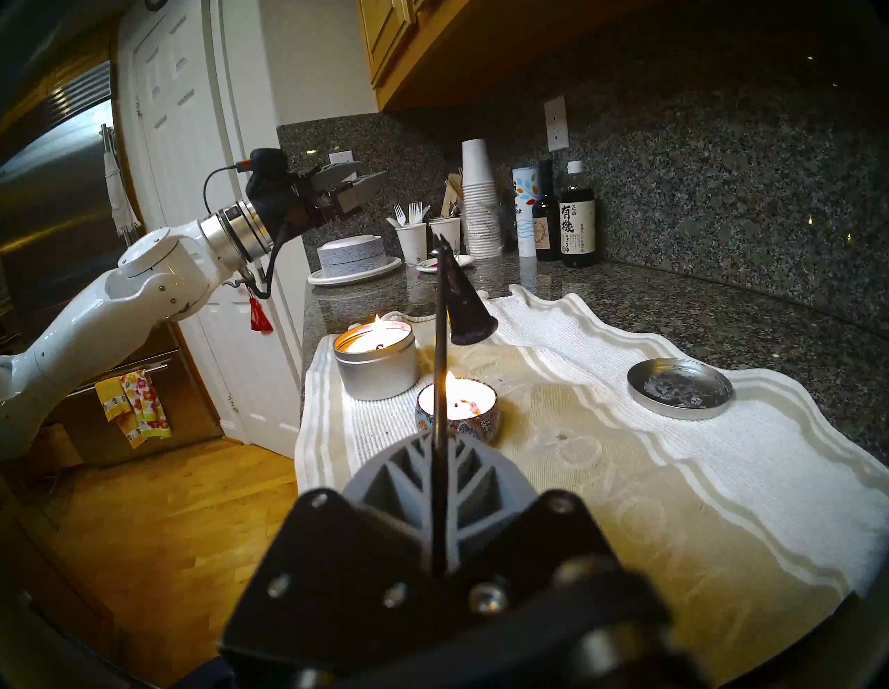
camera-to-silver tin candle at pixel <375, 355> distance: 0.300 meters
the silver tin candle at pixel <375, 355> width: 0.075 meters
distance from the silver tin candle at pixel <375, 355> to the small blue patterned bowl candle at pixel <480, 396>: 0.103 meters
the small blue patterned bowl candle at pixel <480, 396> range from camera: 0.257 meters
